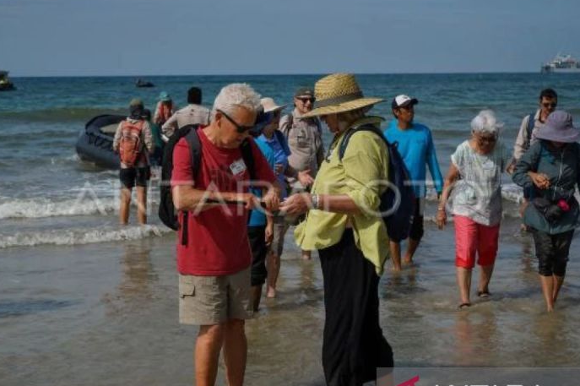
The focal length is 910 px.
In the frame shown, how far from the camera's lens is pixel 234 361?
4.98 metres

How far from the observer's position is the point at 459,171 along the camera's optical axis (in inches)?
287

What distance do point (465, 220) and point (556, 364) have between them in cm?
165

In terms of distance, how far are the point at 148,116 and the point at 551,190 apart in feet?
20.1

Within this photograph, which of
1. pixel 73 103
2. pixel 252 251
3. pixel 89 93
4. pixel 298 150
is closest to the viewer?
pixel 252 251

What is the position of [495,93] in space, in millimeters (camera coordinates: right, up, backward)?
(13710, 6658, -61146)

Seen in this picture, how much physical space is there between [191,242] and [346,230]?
82 centimetres

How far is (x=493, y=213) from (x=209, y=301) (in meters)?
3.33

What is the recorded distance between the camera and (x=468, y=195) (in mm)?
7242

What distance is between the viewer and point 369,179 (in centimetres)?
425

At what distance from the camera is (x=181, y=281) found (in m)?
4.73

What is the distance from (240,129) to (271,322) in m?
2.73

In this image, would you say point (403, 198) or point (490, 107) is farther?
point (490, 107)

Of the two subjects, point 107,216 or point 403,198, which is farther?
point 107,216

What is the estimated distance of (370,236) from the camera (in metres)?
4.34

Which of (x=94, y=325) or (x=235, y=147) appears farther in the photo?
(x=94, y=325)

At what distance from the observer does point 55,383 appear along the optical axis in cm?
557

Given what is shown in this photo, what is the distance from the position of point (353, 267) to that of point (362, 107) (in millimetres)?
772

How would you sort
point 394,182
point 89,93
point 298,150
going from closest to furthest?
point 394,182 → point 298,150 → point 89,93

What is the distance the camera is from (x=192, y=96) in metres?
10.3

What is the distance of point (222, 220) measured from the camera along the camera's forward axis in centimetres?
467

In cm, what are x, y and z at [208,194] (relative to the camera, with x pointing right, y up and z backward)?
(-40, -1, -452)

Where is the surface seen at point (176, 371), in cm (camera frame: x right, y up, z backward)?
(-72, -113, -578)
